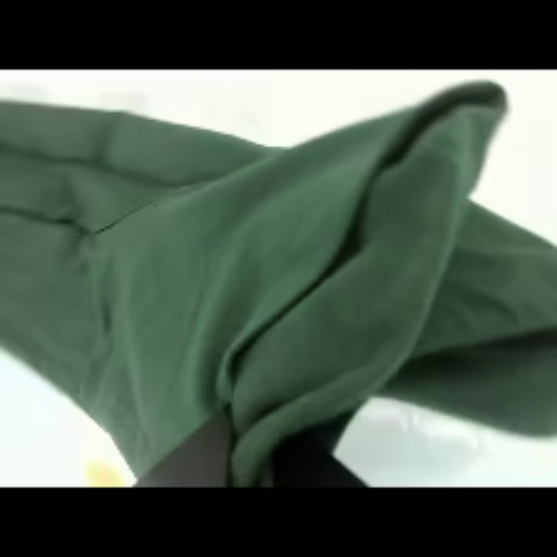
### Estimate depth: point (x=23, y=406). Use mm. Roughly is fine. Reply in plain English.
The depth at point (x=23, y=406) is 452 millimeters.

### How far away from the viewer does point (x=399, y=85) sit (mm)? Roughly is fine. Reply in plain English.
The image puts point (x=399, y=85) at a depth of 270 millimeters.

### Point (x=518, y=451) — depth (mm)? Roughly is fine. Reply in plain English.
From the viewpoint of this photo, point (x=518, y=451) is 280 millimeters away.

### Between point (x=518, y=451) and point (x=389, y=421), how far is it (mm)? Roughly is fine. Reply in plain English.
Going straight from point (x=389, y=421) to point (x=518, y=451) covers 63 millimeters.

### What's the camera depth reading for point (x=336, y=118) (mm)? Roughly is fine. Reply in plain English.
Point (x=336, y=118) is at a depth of 287 millimeters.

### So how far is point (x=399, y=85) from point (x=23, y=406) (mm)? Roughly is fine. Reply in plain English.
Point (x=399, y=85) and point (x=23, y=406) sit about 357 millimeters from each other.

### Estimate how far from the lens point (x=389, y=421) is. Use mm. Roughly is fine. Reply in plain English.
The distance between the lens and point (x=389, y=421) is 309 millimeters.

